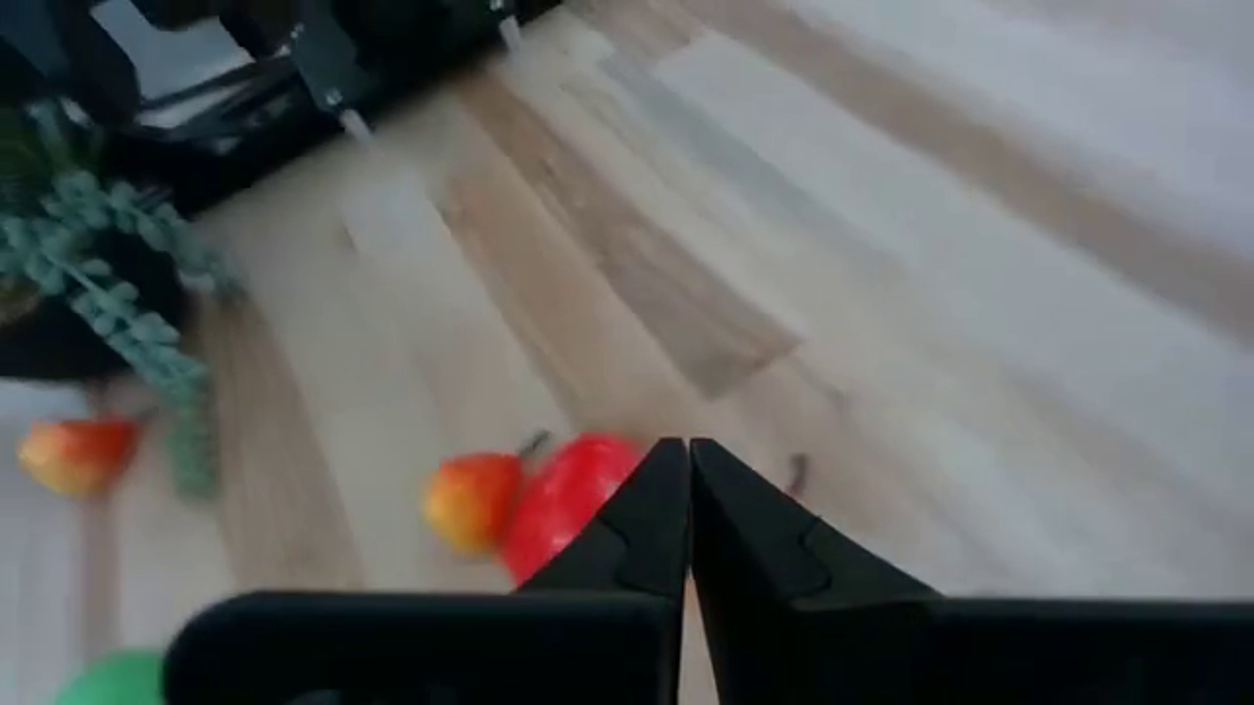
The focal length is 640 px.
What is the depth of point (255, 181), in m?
0.374
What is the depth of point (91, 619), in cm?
23.6
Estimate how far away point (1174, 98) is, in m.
0.238
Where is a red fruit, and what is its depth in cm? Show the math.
Position in the image: (573, 488)
Endpoints: (505, 562), (617, 438)
Apparent size = √((617 − 505)² + (562 − 438)²) = 167 px
Actual size ≈ 5.0 cm
Distance from the camera = focal length × actual size / apparent size = 640 × 5.0 / 167 = 19.2 cm
